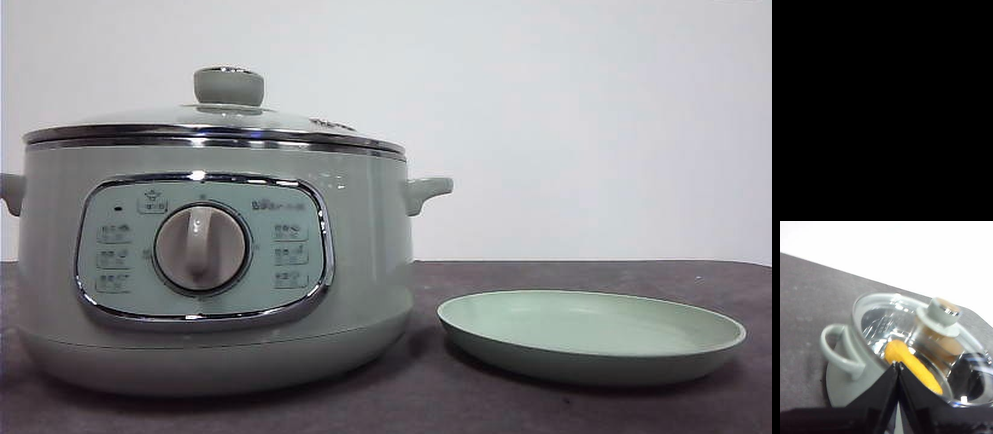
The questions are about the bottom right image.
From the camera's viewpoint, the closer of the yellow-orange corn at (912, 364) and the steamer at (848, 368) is the steamer.
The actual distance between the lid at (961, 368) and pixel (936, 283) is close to 695 mm.
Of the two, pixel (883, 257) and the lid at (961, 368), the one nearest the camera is the lid at (961, 368).
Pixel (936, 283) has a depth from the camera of 980 mm.
